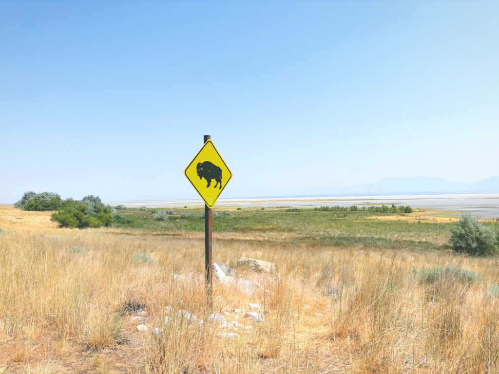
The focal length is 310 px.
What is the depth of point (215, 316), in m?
4.188
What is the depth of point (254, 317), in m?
5.004
